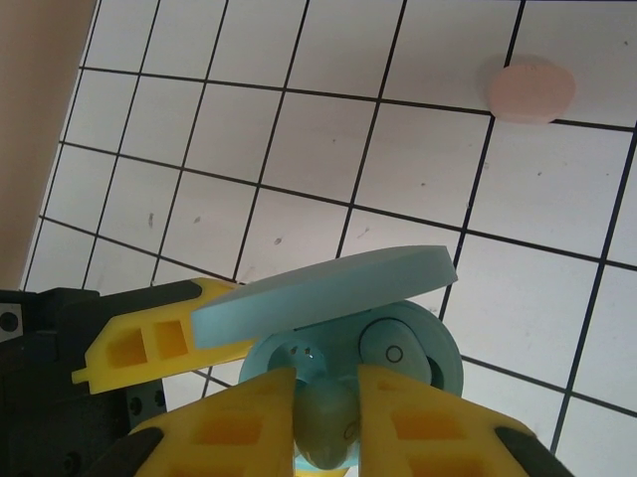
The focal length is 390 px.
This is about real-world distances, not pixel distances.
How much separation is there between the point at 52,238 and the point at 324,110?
0.383 m

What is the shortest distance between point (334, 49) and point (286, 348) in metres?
0.355

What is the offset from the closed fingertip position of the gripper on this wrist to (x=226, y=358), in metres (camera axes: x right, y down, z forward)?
(-0.029, 0.000, 0.022)

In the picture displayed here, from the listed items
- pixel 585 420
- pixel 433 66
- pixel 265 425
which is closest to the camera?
pixel 265 425

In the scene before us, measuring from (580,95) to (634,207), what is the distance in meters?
0.094

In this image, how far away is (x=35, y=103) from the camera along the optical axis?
0.525 m

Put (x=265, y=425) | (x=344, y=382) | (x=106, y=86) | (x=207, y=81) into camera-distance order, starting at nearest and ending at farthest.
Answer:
(x=265, y=425) → (x=344, y=382) → (x=207, y=81) → (x=106, y=86)

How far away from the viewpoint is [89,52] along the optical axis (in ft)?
1.651

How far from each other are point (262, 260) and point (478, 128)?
228 mm

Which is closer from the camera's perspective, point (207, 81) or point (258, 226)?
point (258, 226)

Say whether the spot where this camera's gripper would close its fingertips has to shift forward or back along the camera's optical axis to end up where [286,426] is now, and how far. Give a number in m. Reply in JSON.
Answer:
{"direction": "back", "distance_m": 0.025}

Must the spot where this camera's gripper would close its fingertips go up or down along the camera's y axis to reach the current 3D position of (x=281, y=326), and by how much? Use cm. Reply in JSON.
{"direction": "up", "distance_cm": 2.0}

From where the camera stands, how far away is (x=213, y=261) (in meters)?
0.406

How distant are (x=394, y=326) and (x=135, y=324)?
0.071 meters

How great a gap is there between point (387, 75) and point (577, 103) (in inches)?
6.15

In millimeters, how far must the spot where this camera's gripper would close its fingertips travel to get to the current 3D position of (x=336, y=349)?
9

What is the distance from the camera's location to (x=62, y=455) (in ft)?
0.371

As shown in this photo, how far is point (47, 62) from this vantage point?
52.8cm

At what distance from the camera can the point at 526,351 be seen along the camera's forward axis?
0.982ft

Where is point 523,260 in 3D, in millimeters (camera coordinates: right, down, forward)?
(160, 14, 306)

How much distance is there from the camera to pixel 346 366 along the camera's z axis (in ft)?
0.309

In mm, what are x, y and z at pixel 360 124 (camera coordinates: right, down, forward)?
(39, -109, 364)

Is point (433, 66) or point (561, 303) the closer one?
point (561, 303)

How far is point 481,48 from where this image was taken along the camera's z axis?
0.332m

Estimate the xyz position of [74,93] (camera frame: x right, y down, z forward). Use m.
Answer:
(-0.317, -0.194, 0.506)

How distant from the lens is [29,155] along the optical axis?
523 mm

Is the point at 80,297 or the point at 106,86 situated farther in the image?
the point at 106,86
